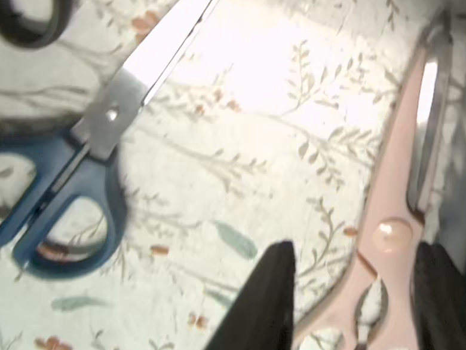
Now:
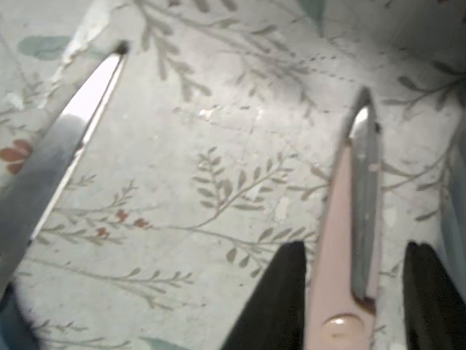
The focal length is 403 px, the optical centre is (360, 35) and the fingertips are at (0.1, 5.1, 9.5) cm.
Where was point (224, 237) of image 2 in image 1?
[300, 130]
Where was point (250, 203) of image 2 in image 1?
[327, 99]
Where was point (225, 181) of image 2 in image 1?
[310, 74]
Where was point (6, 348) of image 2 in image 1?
[106, 204]
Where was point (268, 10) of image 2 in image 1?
out of view
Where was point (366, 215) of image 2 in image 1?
[429, 126]
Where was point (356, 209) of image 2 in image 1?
[420, 119]
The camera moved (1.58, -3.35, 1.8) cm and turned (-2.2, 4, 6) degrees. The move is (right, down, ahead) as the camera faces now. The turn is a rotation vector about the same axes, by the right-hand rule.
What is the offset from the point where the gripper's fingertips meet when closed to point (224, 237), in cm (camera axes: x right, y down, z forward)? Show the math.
Same point in image 1: (300, 130)
Lens distortion: small
Corrected for the turn = (300, 130) rotated by (2.2, -4, -6) degrees = (281, 122)
Disparity in y = 122 - 237 = -115 px
Pixels from centre = 122 - 35 = 87 px
Depth = (focal length · move down - pixels from centre · move ahead) / disparity = (403 · (-3.35) - 87 · 1.8) / (-115) = (-1350.05 - 156.6) / (-115) = -1506.65 / (-115) = 13.1 cm
Right of the camera ≈ -4.4 cm
Down from the camera ≈ 6.1 cm
From the fingertips = (right, down, depth) - fingertips = (-4.4, 6.1, 13.1) - (0.1, 5.1, 9.5) = (-4.5, 1.0, 3.6) cm
Between the fingers? no
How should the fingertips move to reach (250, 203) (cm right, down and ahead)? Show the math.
Same point in image 1: (327, 99)
Lens distortion: small
Corrected for the turn = (327, 99) rotated by (2.2, -4, -6) degrees = (305, 88)
Disparity in y = 88 - 203 = -115 px
Pixels from centre = 88 - 35 = 53 px
Depth = (focal length · move down - pixels from centre · move ahead) / disparity = (403 · (-3.35) - 53 · 1.8) / (-115) = (-1350.05 - 95.4) / (-115) = -1445.45 / (-115) = 12.6 cm
Right of the camera ≈ -3.4 cm
Down from the camera ≈ 4.9 cm
From the fingertips = (right, down, depth) - fingertips = (-3.4, 4.9, 12.6) - (0.1, 5.1, 9.5) = (-3.5, -0.2, 3.1) cm
Between the fingers? no
